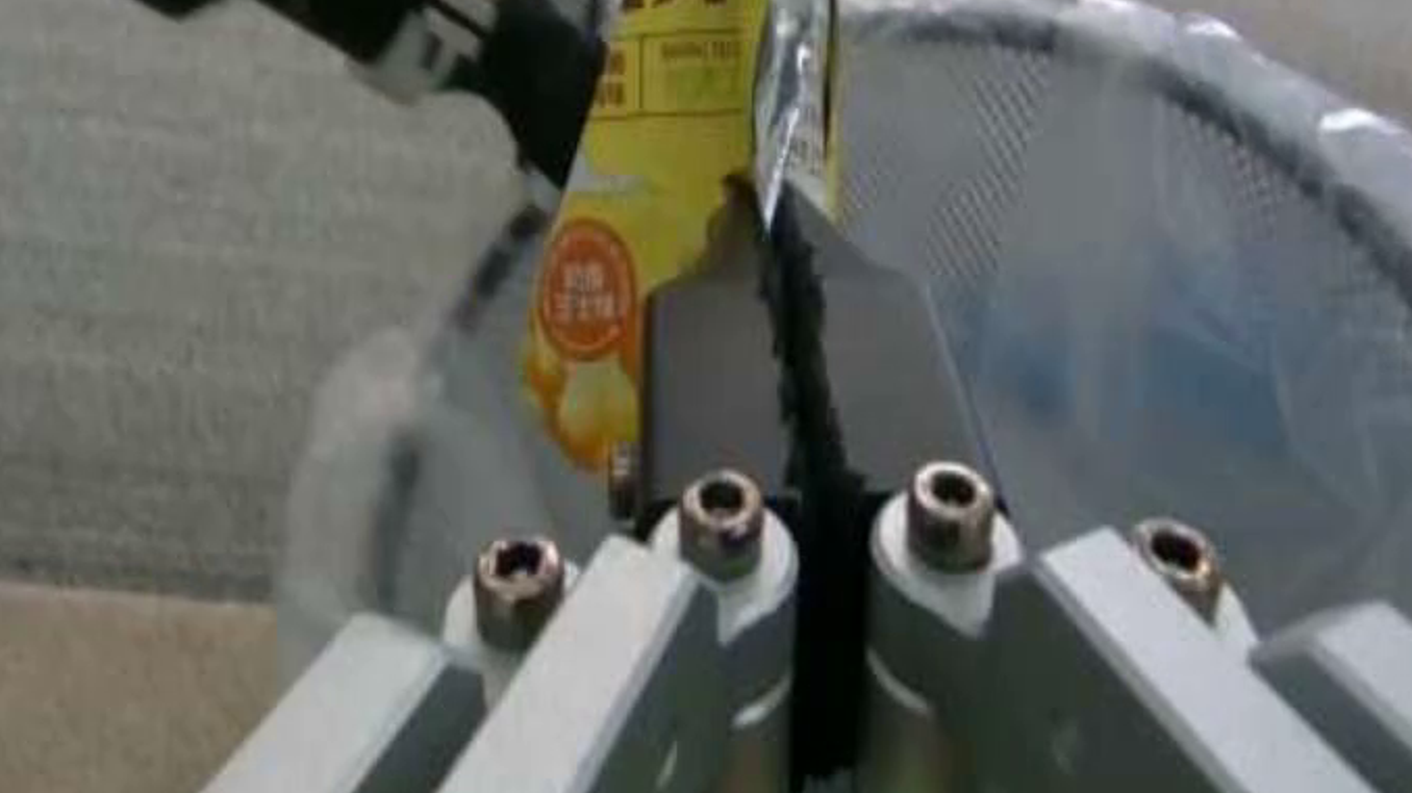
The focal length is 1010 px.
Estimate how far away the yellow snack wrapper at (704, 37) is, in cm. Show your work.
Actual span ≈ 3.2 cm
Endpoints: (622, 18), (829, 66)
Span in the image = √((829 − 622)² + (66 − 18)²) = 212 px
Distance from the camera = focal length × actual span ÷ span in the image = 1010 × 3.2 ÷ 212 = 15.2 cm
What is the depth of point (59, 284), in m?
0.713
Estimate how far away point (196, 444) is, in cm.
63.2
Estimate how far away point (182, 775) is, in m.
0.465
